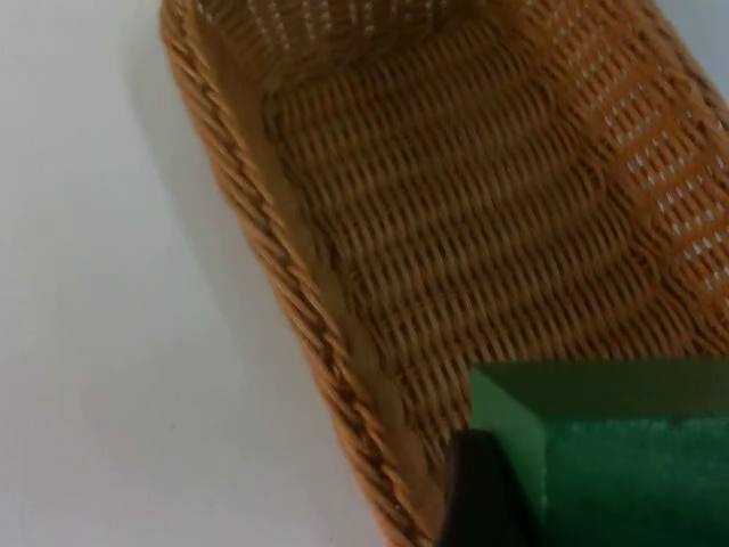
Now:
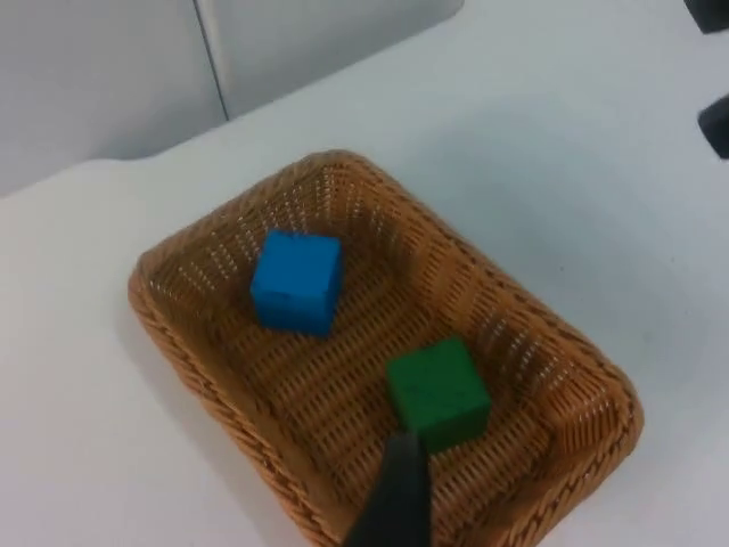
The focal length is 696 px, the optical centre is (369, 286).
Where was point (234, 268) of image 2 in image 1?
[326, 26]
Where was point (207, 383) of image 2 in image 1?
[258, 199]
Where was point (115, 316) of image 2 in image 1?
[131, 47]
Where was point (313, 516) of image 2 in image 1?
[384, 467]
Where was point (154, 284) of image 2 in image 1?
[203, 10]
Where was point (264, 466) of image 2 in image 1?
[322, 362]
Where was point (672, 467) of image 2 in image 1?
out of view
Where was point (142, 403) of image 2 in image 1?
[147, 192]
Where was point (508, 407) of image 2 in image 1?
[681, 355]
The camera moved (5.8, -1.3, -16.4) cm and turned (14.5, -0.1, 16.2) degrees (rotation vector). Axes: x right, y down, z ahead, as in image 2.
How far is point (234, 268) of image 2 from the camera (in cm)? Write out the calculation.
In image 1: (326, 26)
Lens distortion: small
With the camera's turn undone = (326, 26) rotated by (-14.5, 0.1, -16.2) degrees = (287, 231)
Parallax in x = 287 - 234 = 53 px
Pixels from centre = 287 - 369 = -82 px
Depth = (focal length * move right - pixels from centre * move ahead) / parallax = (696 * 5.8 - (-82) * (-16.4)) / 53 = (4036.8 - 1344.8) / 53 = 2692 / 53 = 50.8 cm
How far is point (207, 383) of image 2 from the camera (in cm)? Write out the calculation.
In image 1: (258, 199)
Lens distortion: small
With the camera's turn undone = (258, 199) rotated by (-14.5, 0.1, -16.2) degrees = (264, 408)
Parallax in x = 264 - 207 = 57 px
Pixels from centre = 264 - 369 = -105 px
Depth = (focal length * move right - pixels from centre * move ahead) / parallax = (696 * 5.8 - (-105) * (-16.4)) / 57 = (4036.8 - 1722) / 57 = 2314.8 / 57 = 40.6 cm
